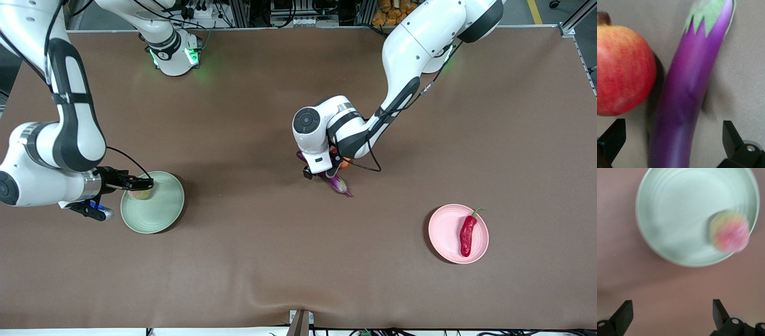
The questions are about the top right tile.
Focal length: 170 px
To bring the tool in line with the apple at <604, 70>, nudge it left.
